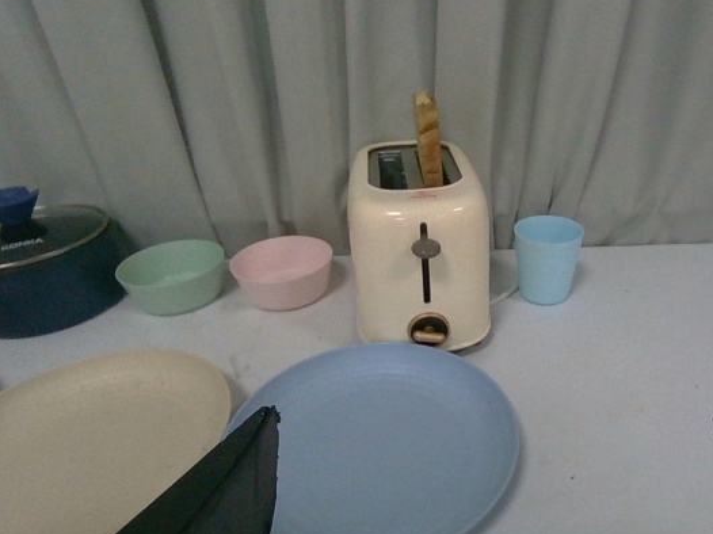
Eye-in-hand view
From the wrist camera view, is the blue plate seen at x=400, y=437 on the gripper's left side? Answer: yes
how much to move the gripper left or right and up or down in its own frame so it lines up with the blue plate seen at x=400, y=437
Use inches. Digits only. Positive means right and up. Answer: (-1.4, -10.2)
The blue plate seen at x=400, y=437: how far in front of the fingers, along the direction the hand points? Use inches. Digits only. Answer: 9.8
